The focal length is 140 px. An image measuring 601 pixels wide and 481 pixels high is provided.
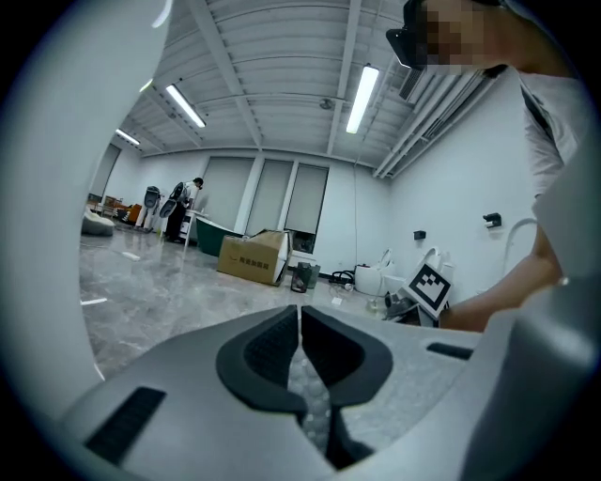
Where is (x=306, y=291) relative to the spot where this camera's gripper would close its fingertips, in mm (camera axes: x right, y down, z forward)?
(65, 593, 1538)

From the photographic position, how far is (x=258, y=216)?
10.825 ft

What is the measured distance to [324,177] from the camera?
326.6 centimetres

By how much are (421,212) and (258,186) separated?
11.391ft

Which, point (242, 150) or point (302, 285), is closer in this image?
point (302, 285)

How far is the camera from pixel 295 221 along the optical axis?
3.237 meters

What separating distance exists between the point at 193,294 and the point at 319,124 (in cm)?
321.7

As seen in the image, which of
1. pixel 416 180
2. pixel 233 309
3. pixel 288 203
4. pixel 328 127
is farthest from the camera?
pixel 288 203

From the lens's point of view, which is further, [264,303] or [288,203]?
[288,203]

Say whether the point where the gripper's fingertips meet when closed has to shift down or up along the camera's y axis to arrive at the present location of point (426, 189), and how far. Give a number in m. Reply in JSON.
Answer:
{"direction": "up", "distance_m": 0.842}

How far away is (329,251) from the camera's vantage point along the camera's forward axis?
9.748ft

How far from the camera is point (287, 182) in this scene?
332.3 cm

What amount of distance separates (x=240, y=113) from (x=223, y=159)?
1809 mm

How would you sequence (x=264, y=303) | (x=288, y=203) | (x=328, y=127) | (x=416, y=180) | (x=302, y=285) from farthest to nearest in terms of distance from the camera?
1. (x=288, y=203)
2. (x=328, y=127)
3. (x=416, y=180)
4. (x=302, y=285)
5. (x=264, y=303)

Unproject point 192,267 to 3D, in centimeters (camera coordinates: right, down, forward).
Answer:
(-125.3, 33.8, 140.4)

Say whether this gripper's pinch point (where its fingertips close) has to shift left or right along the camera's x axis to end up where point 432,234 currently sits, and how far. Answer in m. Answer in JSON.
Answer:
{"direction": "right", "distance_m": 1.861}

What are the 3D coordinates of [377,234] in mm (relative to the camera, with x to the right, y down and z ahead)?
(1719, -89, 2916)

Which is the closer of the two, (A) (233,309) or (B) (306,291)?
(A) (233,309)

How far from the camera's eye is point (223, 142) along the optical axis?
3072 mm

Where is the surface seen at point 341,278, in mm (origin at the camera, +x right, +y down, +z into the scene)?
(844, 833, 2808)

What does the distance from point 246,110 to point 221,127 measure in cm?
107.4

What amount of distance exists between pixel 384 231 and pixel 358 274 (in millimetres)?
1351

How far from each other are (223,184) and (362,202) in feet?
11.548

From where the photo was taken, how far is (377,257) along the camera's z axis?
2.867 m

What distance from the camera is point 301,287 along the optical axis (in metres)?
1.594

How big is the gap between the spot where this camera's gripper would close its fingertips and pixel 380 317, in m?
1.464

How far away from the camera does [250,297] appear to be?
3.583 feet
